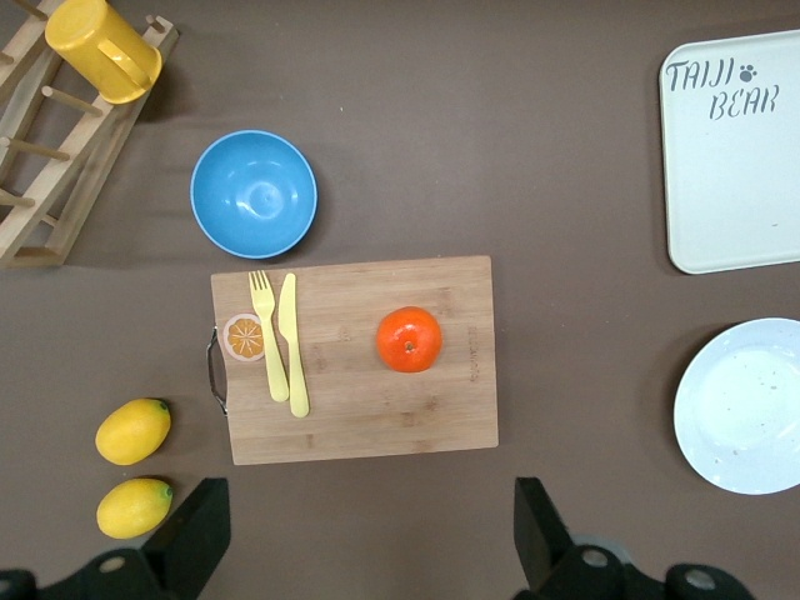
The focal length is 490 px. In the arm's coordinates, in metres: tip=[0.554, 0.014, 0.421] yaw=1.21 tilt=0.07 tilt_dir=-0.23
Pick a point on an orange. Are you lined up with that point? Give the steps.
Orange: at (409, 331)
Where the gripper would land: (392, 302)
Gap right in the picture ~ 0.020 m
Gap up in the picture ~ -0.024 m
Picture right, in the arm's axes = (cos(yaw), sin(yaw)) = (cos(1.21), sin(1.21)) = (0.353, 0.936)
Picture up, in the arm's axes = (-sin(yaw), cos(yaw)) = (-0.936, 0.353)
Move = gap right * picture right + gap up * picture up = 0.020 * (0.353, 0.936) + (-0.024) * (-0.936, 0.353) = (0.030, 0.010) m
Goal = tip + move = (0.554, 0.014) + (0.030, 0.010) = (0.584, 0.024) m
Length of the move = sqrt(0.030**2 + 0.010**2) = 0.032 m
Lined up (within 0.02 m)? 0.032 >= 0.02, so no
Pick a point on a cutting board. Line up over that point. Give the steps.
Cutting board: at (370, 411)
Where the gripper would land: (392, 302)
Gap right in the picture ~ -0.029 m
Gap up in the picture ~ -0.134 m
Picture right, in the arm's axes = (cos(yaw), sin(yaw)) = (cos(1.21), sin(1.21)) = (0.353, 0.936)
Picture up, in the arm's axes = (-sin(yaw), cos(yaw)) = (-0.936, 0.353)
Move = gap right * picture right + gap up * picture up = -0.029 * (0.353, 0.936) + (-0.134) * (-0.936, 0.353) = (0.115, -0.074) m
Goal = tip + move = (0.554, 0.014) + (0.115, -0.074) = (0.669, -0.060) m
Length of the move = sqrt(0.115**2 + (-0.074)**2) = 0.137 m
Lined up to begin with (within 0.02 m)? 0.137 >= 0.02, so no
